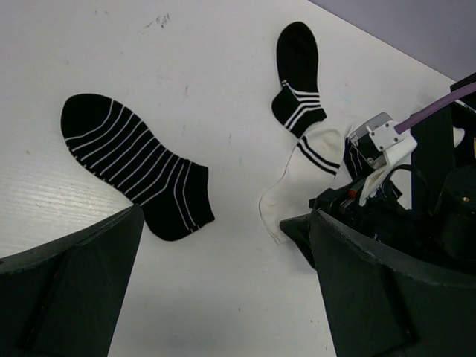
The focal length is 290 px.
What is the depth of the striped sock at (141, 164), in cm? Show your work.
Actual size ≈ 20.8 cm
Edge pixels: (71, 97), (204, 223)
Size in pixels = √((204 - 71)² + (223 - 97)²) = 183 px
Distance from the camera = focal length · actual size / size in pixels = 290 · 20.8 / 183 = 33.0 cm
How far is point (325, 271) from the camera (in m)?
0.12
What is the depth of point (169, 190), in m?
0.35
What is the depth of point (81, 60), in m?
0.34
